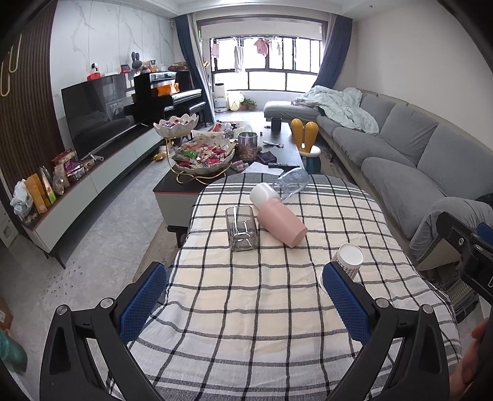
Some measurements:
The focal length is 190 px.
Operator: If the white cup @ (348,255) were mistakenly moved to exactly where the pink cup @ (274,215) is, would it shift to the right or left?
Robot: left
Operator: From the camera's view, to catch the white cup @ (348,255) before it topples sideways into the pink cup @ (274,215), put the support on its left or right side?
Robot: left
